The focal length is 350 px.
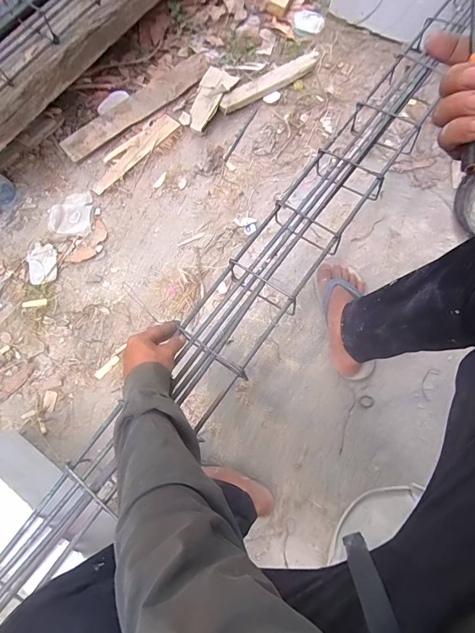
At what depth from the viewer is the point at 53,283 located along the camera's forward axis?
842 mm

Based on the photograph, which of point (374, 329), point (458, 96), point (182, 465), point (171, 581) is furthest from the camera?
point (374, 329)

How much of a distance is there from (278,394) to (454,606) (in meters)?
0.476

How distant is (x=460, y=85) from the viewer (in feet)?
0.842

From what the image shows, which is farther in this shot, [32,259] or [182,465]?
[32,259]

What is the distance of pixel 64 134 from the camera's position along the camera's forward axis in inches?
39.59

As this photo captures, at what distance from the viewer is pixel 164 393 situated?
1.488 ft

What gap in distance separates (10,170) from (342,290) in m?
0.950

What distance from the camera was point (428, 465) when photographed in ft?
2.252

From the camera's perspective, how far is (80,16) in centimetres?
83.8

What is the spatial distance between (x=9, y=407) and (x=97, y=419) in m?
0.197

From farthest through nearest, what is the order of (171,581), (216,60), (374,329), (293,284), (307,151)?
(216,60), (307,151), (293,284), (374,329), (171,581)

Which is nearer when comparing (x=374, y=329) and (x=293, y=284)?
(x=374, y=329)

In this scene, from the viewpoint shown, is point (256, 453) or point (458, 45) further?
point (256, 453)

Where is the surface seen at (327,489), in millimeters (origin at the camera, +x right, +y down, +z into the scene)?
(175, 338, 675)

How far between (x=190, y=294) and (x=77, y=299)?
0.277 m

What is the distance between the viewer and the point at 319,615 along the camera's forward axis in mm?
295

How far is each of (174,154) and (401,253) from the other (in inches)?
25.97

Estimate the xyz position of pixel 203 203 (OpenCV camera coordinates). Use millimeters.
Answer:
(-89, -296, 909)

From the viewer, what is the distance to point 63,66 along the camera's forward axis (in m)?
0.859

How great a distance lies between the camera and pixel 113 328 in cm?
80.6

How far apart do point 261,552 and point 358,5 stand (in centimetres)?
153.1

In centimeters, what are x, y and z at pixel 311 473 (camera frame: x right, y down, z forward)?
(14.7, 31.3, 68.7)
